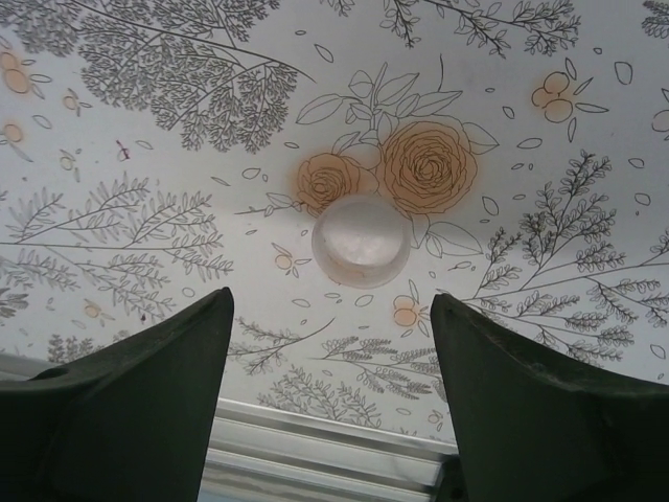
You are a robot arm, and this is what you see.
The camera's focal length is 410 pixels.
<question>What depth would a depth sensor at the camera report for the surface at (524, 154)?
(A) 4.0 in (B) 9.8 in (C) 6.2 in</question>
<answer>(C)</answer>
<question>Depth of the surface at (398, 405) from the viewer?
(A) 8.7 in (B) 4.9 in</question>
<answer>(A)</answer>
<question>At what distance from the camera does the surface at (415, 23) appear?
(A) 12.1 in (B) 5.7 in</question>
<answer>(B)</answer>
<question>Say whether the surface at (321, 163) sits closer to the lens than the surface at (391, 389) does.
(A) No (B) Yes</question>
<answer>(B)</answer>
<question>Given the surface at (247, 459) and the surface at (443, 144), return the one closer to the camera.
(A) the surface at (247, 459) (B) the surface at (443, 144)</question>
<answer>(B)</answer>
